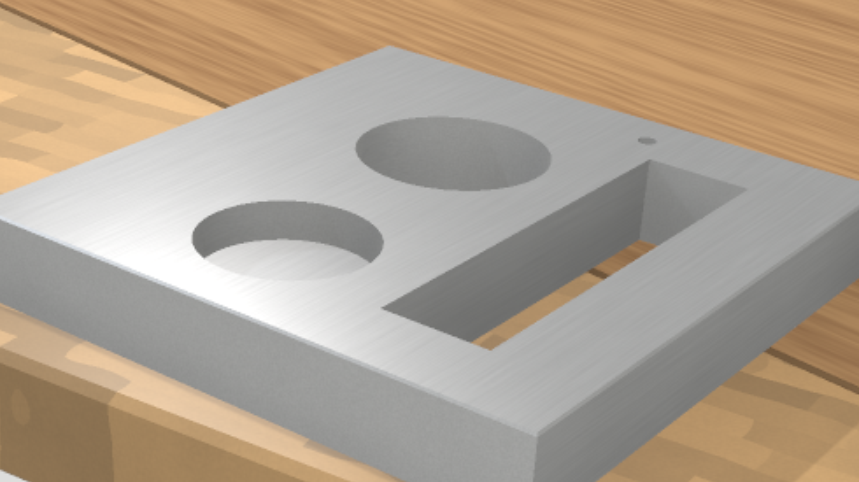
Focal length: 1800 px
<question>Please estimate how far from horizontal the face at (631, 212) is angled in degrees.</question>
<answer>90</answer>
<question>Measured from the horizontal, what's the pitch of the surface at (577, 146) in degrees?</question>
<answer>0</answer>
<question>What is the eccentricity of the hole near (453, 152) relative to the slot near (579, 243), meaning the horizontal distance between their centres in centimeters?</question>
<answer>5</answer>
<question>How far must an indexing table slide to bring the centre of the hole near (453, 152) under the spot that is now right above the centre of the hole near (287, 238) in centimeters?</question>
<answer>6</answer>
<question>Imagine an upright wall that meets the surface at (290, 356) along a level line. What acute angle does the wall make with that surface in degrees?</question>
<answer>0</answer>
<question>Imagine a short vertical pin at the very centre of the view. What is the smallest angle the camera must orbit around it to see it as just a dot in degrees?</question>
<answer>66</answer>
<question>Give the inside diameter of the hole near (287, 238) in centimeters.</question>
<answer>4</answer>
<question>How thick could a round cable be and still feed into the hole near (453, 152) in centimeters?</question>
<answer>4</answer>
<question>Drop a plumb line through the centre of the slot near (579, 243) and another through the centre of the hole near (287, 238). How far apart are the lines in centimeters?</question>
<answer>6</answer>
